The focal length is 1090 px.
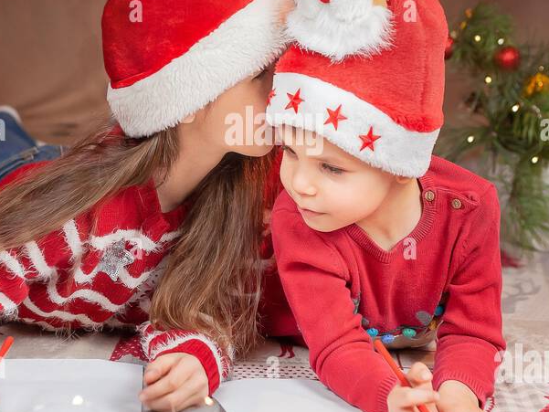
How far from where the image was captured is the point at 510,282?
81.6 inches

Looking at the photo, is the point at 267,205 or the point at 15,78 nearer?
the point at 267,205

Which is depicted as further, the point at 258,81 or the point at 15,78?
the point at 15,78

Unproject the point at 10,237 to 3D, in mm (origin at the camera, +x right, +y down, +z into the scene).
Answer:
(-364, 43, 1499)

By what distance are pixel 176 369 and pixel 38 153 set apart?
76cm

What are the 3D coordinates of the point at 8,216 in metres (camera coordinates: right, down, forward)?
(-0.37, 0.01, 1.53)

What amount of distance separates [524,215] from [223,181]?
78 centimetres

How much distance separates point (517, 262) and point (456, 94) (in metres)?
0.89

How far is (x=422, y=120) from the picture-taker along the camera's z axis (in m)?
1.30

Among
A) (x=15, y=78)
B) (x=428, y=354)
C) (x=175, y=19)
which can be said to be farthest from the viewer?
(x=15, y=78)

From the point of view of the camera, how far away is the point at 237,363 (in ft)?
5.22

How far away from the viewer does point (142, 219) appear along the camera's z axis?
61.2 inches

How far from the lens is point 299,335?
170 centimetres

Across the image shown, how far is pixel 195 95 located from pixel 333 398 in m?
0.44

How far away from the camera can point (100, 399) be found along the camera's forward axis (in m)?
1.42

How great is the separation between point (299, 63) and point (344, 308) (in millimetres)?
337

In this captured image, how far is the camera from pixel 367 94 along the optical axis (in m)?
1.28

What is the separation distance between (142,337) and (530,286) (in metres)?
0.82

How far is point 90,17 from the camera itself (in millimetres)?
3044

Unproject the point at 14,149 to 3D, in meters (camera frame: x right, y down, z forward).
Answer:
(-0.58, -0.13, 2.40)

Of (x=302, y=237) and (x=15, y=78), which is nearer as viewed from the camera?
(x=302, y=237)

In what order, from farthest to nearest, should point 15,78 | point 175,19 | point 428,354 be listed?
point 15,78 > point 428,354 > point 175,19

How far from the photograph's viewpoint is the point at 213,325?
1.53 meters
